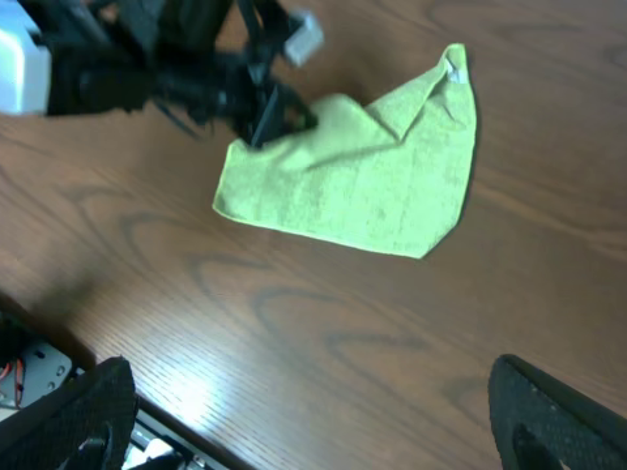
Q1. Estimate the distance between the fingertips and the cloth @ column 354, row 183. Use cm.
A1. about 44.8 centimetres

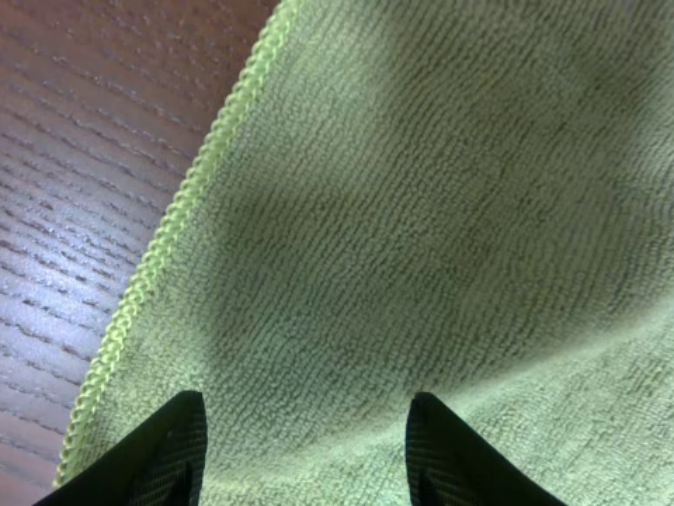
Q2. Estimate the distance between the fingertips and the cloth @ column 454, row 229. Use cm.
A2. about 5.8 centimetres

